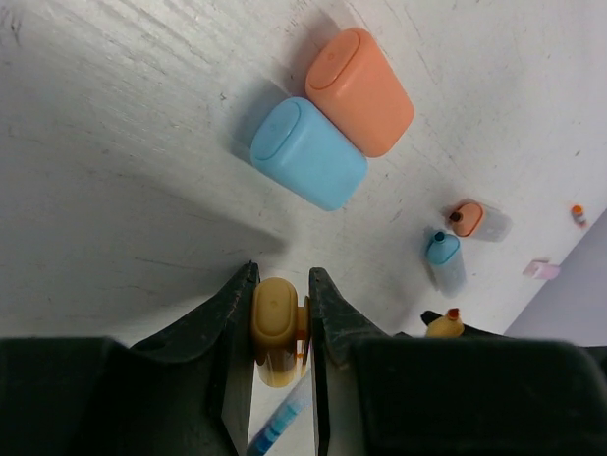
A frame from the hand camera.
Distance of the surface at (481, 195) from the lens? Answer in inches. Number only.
10.1

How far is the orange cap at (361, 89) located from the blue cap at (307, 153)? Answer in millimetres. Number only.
23

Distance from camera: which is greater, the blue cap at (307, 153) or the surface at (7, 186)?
blue cap at (307, 153)

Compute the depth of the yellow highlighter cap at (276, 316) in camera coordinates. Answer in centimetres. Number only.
11.5

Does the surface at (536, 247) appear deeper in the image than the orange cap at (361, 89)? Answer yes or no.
Yes

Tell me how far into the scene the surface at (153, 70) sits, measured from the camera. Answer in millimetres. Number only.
88

